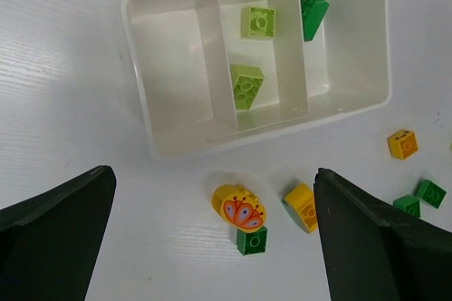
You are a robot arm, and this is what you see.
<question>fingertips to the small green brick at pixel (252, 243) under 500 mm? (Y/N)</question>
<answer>Y</answer>
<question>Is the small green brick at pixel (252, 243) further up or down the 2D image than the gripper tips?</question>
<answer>down</answer>
